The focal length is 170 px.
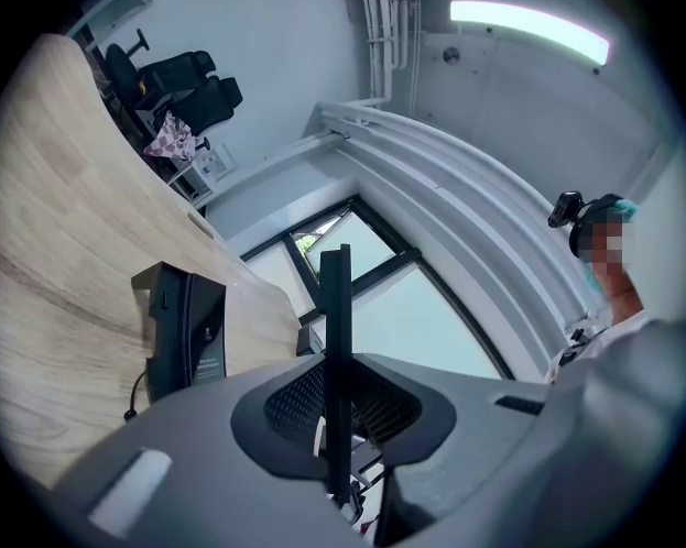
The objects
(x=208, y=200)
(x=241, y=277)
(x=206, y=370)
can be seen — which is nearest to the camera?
(x=206, y=370)

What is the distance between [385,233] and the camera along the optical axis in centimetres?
147.9

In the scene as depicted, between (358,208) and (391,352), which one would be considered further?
(358,208)

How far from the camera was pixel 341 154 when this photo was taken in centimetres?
178.9

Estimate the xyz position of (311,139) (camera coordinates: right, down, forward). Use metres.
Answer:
(-0.372, -1.593, 1.637)

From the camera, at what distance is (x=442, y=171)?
0.927 meters

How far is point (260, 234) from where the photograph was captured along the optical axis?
4.901 ft

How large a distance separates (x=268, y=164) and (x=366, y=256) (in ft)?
4.846

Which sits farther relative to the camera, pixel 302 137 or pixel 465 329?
pixel 302 137

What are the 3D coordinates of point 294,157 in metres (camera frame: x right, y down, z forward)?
(-0.605, -1.464, 1.810)

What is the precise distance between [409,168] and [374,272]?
92.1cm

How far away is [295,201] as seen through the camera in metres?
1.437

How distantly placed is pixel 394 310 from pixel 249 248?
4.824ft

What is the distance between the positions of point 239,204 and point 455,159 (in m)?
2.036

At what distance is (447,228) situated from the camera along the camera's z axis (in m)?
1.121

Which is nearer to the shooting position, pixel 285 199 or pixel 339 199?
pixel 285 199

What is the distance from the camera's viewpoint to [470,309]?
3.563 feet

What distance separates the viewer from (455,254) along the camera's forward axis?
101.6cm

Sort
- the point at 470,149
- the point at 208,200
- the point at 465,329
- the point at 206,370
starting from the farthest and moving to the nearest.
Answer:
1. the point at 208,200
2. the point at 465,329
3. the point at 470,149
4. the point at 206,370

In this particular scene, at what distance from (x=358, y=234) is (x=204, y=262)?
1468 millimetres

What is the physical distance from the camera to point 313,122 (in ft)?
5.772

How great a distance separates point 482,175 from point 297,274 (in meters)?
1.517

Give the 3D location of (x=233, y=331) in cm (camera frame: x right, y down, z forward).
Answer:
(-26.4, 14.1, 35.1)
